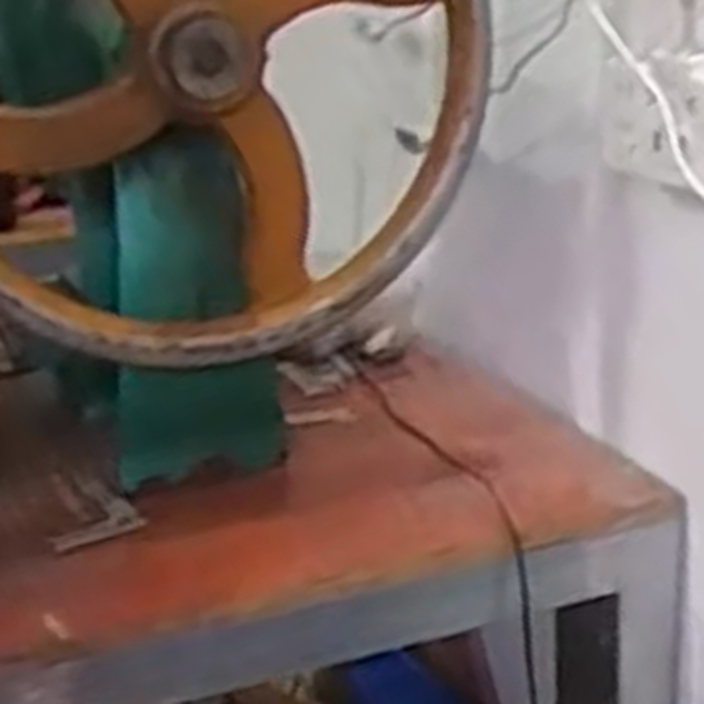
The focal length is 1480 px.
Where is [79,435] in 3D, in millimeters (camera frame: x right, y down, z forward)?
(-219, 69, 1237)

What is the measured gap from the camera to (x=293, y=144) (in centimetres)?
95.6

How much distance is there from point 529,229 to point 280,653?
54.4cm

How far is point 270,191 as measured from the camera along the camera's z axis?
0.972 metres

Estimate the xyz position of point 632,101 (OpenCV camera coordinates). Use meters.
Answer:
(0.175, -0.157, 0.918)

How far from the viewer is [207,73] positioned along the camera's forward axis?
0.921 meters

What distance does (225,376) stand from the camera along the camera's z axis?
1097 millimetres

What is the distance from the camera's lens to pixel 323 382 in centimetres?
132.4

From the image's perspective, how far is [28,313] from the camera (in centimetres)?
93.2

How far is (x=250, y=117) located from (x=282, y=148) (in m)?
0.031

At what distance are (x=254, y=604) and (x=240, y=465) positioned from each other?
0.603 feet

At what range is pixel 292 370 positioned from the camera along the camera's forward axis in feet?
4.394

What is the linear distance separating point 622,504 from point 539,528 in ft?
0.202

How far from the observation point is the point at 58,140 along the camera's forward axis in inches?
35.58

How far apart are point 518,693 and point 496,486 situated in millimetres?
149

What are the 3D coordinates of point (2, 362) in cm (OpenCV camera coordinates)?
(-25.7, 0.9, 114.2)

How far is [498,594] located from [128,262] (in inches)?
14.28

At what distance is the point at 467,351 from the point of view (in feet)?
4.467
